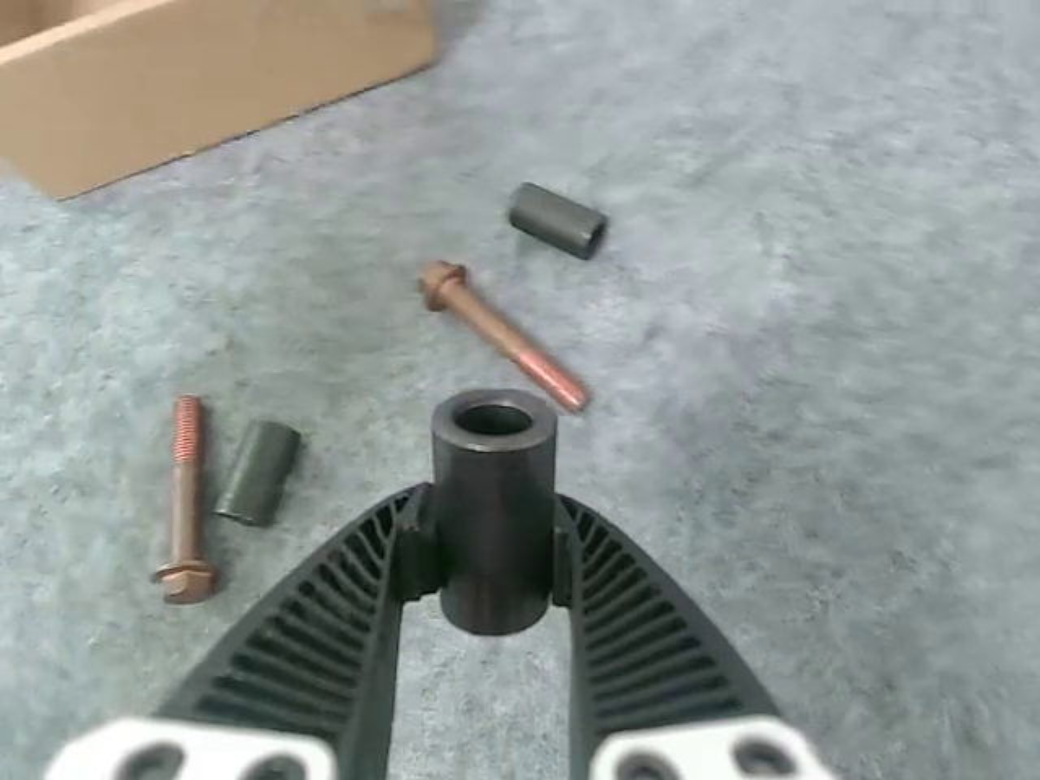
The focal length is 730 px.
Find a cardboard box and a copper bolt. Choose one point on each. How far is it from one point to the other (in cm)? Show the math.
Cardboard box: pixel (117, 88), depth ~ 28.5 cm
Copper bolt: pixel (442, 283), depth ~ 26.3 cm
Gap in the image plane ~ 15.1 cm
Depth gap = 28.5 - 26.3 = 2.2 cm
Straight-line distance = sqrt(gap in the image plane**2 + depth gap**2) = sqrt(15.1**2 + 2.2**2) = 15.3 cm
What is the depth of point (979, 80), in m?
0.279
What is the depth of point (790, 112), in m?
0.285
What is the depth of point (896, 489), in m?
0.225
